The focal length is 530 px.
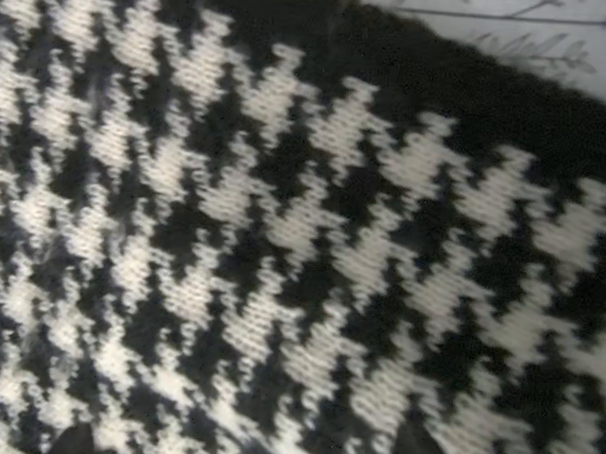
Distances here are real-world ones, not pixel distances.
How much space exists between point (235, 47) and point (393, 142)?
43 millimetres

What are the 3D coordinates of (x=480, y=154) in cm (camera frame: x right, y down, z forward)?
(3.9, -1.6, 12.5)

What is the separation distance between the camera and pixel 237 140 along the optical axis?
0.421 feet

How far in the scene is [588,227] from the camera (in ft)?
0.412

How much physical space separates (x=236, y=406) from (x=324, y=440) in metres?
0.023

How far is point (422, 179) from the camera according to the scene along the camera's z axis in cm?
12.8

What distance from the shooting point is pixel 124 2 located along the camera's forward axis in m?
0.121

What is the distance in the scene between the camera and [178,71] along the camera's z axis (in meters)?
0.125

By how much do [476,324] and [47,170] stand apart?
0.365 ft

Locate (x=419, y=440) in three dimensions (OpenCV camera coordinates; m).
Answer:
(0.018, 0.032, 0.095)

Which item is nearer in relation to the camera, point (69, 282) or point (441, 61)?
point (441, 61)

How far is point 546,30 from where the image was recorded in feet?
0.409

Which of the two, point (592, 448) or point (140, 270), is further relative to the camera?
point (140, 270)

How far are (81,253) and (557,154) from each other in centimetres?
11.8

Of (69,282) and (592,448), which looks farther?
(69,282)

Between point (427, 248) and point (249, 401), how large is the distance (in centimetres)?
5.5

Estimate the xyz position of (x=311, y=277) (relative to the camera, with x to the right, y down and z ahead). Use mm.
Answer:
(1, 11, 134)

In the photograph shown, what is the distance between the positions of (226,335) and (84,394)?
0.049m

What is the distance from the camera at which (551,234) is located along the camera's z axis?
0.416ft

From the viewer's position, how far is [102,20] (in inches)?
4.84

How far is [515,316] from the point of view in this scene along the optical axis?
12.8 cm
